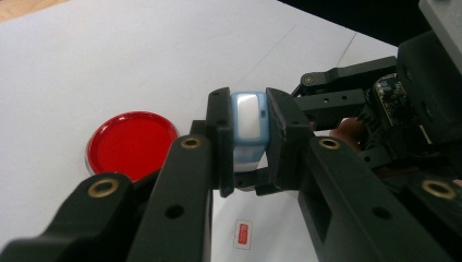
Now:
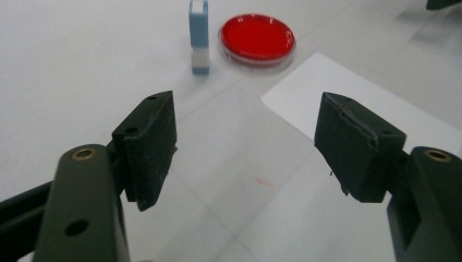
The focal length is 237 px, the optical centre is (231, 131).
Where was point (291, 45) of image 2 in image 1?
hidden
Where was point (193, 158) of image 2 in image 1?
out of view
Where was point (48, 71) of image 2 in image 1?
out of view
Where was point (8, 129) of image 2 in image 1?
out of view
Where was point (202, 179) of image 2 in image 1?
out of view
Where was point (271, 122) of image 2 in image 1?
out of view
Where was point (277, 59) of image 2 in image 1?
hidden
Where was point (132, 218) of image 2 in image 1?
out of view
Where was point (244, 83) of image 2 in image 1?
hidden
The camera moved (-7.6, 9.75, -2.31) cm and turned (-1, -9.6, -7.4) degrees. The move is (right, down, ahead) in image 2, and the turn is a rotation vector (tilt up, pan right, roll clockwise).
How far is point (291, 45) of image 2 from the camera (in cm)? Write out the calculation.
In image 1: hidden, so can't triangulate
Estimated depth ≈ 23.5 cm
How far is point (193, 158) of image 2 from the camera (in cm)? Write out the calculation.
In image 1: out of view, so can't triangulate
Estimated depth ≈ 17.3 cm
